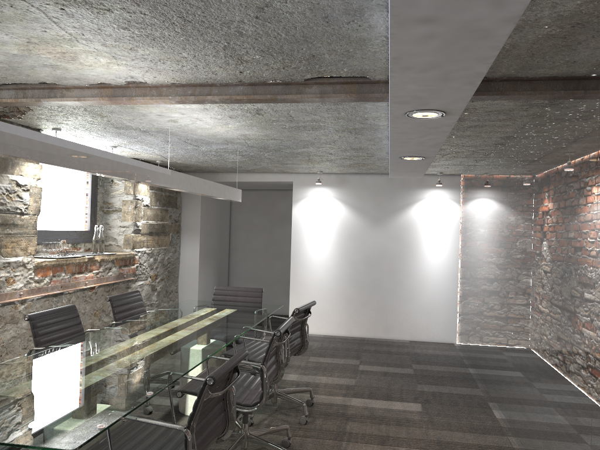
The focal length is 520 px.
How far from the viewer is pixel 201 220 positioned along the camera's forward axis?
727 centimetres

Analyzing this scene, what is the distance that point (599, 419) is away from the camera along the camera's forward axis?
215cm

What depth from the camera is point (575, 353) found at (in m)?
2.45

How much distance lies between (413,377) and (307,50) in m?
3.72

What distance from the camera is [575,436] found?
95.1 inches

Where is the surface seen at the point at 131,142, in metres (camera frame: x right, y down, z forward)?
(-1.55, -0.76, 4.79)

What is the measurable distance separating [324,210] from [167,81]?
4.35 meters

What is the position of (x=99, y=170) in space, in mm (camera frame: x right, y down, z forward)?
(-936, -256, 2424)

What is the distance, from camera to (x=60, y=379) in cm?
226

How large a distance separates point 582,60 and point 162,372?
2316mm

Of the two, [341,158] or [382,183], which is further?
[382,183]

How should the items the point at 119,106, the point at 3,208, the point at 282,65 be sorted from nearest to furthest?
the point at 282,65 < the point at 119,106 < the point at 3,208

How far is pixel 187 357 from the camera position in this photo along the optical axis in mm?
2718

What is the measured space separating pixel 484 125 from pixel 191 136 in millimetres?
2336

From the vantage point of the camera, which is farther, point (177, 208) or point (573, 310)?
point (177, 208)

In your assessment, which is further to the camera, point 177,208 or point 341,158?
point 177,208

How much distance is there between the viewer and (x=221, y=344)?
3.04 m

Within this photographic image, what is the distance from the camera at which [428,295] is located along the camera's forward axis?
6.67m

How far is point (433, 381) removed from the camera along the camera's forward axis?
4.88 m

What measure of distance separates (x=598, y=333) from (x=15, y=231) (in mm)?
3963

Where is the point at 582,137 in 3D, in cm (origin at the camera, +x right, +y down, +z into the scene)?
(133, -41, 244)

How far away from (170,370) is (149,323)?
1.24m

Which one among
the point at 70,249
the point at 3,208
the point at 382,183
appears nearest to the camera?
the point at 3,208
